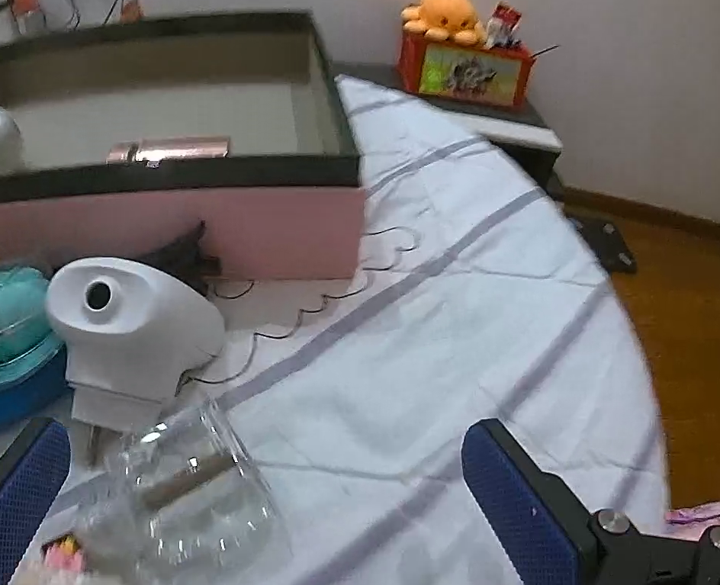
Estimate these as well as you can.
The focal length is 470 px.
(1) the depth at the point at (41, 470) (m)? A rough figure will do.
Solution: 0.08 m
(2) Estimate depth: the point at (656, 204). In m, please. A rough figure will do.
Solution: 1.62 m
(3) From the camera, how far is the point at (306, 16) (m)? A rough figure will do.
Solution: 0.32 m
(4) Is it the point at (630, 490) or the point at (563, 53) that's closer to the camera?
Solution: the point at (630, 490)
(5) the depth at the point at (182, 98) (m)? A rough figure will do.
Solution: 0.31 m
(6) How far away does the point at (294, 496) sit from the point where this was shot (m)? A rough figure will do.
Solution: 0.14 m
